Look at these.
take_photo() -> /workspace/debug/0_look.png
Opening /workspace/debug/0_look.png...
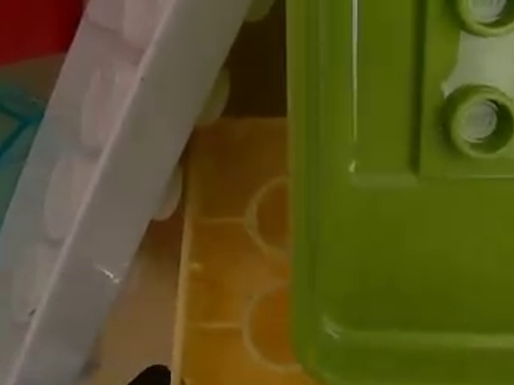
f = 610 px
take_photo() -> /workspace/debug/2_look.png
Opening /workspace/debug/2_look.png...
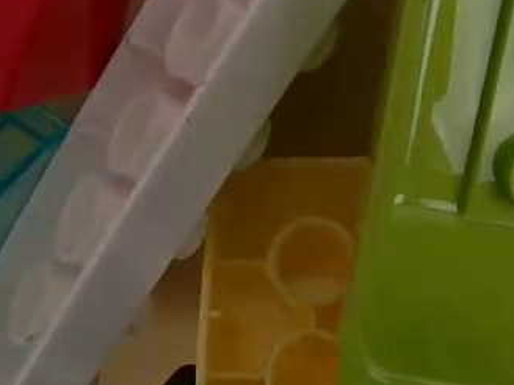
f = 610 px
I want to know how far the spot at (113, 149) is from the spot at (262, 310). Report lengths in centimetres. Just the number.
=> 3.0
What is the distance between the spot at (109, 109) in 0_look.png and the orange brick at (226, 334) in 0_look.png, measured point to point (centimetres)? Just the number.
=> 3.5
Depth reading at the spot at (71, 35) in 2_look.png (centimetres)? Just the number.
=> 8.2
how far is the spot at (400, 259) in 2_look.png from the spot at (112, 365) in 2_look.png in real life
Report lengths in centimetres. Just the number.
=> 7.0
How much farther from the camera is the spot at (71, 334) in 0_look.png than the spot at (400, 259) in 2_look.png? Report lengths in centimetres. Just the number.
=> 2.1
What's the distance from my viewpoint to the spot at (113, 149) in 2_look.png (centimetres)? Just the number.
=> 8.1
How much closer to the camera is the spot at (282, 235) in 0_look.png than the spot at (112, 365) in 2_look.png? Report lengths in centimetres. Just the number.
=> 3.2
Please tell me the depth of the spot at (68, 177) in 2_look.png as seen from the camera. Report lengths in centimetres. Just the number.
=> 8.8
